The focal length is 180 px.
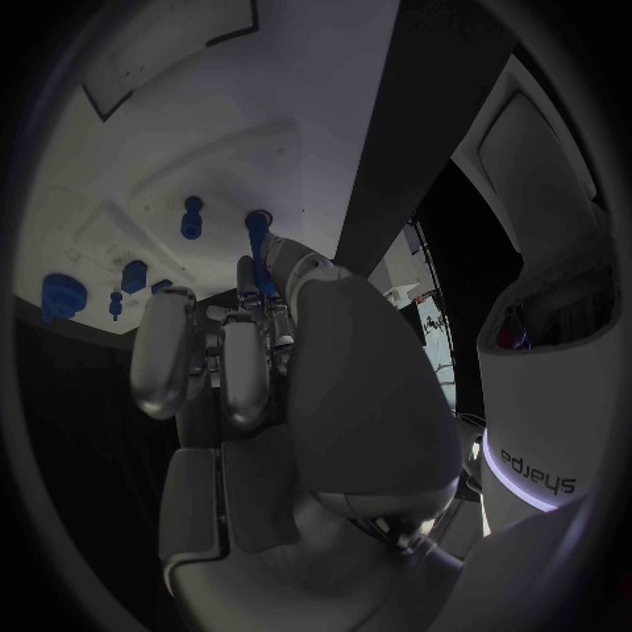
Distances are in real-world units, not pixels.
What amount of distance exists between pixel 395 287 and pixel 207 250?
5.401 ft

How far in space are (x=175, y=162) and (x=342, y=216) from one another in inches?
5.97

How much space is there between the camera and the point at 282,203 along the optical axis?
0.415 feet

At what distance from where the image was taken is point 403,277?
1.558 metres

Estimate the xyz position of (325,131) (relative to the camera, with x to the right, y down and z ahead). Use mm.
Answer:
(9, -92, 88)

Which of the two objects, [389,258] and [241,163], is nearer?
[241,163]

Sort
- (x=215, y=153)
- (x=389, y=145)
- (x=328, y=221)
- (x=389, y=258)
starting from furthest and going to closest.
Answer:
(x=389, y=258) > (x=328, y=221) > (x=389, y=145) > (x=215, y=153)

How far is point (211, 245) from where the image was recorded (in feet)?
0.450

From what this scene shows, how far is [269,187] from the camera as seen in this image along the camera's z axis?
4.32 inches

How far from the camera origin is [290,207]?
0.133m

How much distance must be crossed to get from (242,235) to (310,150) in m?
0.080

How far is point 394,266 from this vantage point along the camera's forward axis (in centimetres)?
154.8

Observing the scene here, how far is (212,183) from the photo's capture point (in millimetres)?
89

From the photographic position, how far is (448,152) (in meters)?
0.114

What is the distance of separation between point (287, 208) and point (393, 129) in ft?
0.315

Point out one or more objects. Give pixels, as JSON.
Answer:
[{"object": "blue peg", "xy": [257, 242]}]

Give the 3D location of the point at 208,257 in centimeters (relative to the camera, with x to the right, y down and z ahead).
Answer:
(-9.8, -4.4, 15.0)
